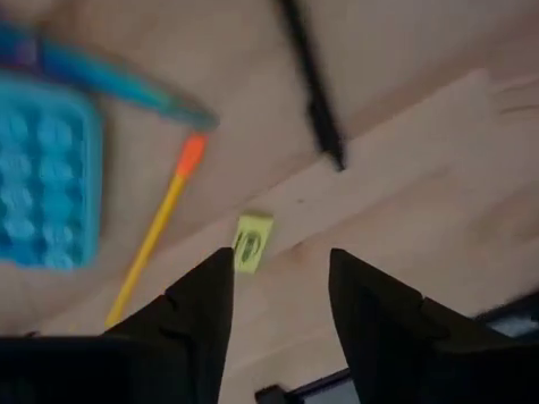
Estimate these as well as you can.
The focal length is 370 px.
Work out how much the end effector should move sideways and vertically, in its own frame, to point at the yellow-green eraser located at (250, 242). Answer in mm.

12 mm to the left and 50 mm down

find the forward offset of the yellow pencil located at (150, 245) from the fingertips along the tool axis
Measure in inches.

4.5 in

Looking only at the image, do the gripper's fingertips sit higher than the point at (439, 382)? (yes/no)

Yes

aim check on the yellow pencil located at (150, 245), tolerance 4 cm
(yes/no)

No

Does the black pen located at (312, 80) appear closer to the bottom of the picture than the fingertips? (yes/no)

No

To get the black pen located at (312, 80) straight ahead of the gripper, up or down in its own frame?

Up

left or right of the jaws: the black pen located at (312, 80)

Right

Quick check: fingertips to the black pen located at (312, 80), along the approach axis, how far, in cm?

9.7 cm

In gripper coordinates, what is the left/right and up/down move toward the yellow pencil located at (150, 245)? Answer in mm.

76 mm to the left and 50 mm down

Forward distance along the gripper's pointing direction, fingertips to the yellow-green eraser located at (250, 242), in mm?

119 mm

